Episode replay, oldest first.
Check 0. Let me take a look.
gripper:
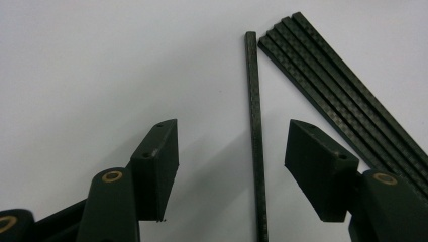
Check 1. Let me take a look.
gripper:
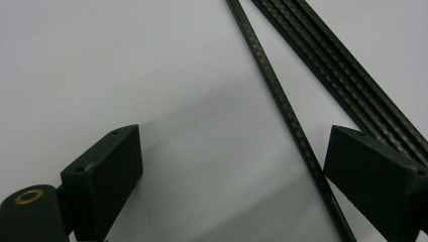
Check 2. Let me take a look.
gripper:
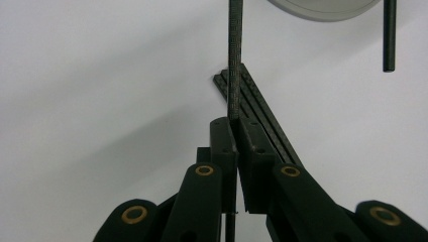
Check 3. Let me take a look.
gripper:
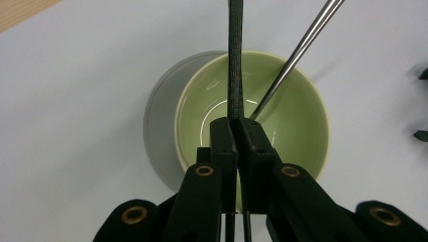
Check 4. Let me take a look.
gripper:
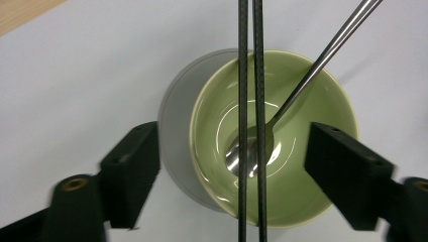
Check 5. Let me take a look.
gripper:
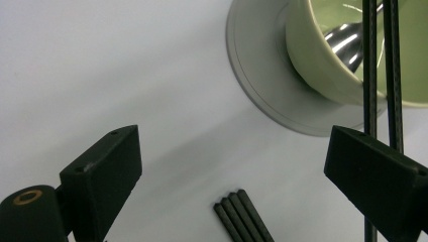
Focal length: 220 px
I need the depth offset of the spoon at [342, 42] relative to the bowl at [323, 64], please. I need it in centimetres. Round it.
3
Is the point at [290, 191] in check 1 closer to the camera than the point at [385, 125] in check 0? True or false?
true
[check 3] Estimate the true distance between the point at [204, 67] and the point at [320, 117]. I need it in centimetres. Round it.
10
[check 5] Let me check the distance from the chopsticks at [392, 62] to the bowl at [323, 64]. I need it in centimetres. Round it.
3
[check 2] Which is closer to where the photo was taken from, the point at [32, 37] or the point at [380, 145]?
point at [32, 37]
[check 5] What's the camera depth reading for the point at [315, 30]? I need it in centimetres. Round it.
11
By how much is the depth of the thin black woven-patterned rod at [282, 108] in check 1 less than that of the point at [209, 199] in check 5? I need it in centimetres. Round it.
4
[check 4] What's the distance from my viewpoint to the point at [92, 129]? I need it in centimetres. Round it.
20
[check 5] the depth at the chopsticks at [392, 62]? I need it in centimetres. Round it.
11
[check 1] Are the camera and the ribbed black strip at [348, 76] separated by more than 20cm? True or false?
false
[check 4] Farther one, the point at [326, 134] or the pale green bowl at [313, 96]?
pale green bowl at [313, 96]
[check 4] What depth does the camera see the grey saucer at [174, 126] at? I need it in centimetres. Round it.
20
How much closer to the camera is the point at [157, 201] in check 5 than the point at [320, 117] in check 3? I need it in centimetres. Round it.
3
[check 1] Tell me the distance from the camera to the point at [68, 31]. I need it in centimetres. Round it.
12
